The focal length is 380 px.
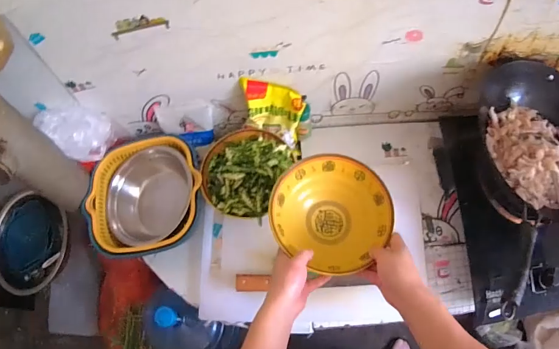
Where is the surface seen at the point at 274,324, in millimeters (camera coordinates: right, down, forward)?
(-6, 183, 434)

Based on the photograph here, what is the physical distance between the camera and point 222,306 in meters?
0.66

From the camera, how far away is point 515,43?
1.878 ft

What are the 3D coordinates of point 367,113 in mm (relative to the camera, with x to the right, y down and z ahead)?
(190, -134, 798)

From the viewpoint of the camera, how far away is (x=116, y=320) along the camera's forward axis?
118.5 centimetres

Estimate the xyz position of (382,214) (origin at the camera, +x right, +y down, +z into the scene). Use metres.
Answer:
(0.157, 0.060, 0.555)

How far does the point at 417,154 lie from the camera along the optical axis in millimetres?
796

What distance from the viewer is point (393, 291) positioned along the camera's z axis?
44.1 cm

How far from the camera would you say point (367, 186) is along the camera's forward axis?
1.915 feet

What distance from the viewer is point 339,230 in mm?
597

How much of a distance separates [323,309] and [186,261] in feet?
0.98

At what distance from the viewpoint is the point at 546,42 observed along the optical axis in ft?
1.82

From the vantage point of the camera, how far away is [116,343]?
1.17 meters
